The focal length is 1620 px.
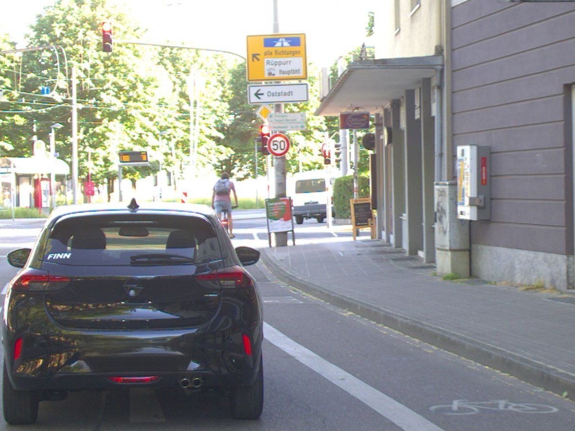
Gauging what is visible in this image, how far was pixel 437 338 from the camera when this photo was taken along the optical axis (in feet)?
53.9

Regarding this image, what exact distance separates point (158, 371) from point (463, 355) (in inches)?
235

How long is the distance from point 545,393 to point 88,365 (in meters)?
4.15

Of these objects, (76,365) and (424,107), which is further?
(424,107)

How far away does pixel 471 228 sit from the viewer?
2316 centimetres

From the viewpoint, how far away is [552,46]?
791 inches

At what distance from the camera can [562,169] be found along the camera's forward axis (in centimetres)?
1971

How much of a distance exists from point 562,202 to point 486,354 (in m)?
5.71

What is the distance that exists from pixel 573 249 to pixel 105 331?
10548 millimetres

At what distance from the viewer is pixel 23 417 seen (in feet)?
33.2

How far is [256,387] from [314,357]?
5193mm

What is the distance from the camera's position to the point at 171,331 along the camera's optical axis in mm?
9910

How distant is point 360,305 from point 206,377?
11045 mm

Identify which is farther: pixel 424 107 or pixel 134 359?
pixel 424 107

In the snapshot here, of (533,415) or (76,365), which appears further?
(533,415)

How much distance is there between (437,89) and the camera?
2790 centimetres

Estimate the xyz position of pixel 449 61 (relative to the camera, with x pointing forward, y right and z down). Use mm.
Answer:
(24354, 2443, -2300)

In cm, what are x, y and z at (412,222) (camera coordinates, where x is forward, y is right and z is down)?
(3464, 269, 16)

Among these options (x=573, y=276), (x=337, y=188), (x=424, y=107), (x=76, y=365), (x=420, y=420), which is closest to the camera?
(x=76, y=365)

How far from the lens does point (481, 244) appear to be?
23187mm

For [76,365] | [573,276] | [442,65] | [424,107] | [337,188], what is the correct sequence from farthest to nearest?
[337,188]
[424,107]
[442,65]
[573,276]
[76,365]

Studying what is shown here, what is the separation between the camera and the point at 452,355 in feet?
50.2

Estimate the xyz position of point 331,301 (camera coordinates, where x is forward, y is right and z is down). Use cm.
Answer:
(2308, 63, 121)
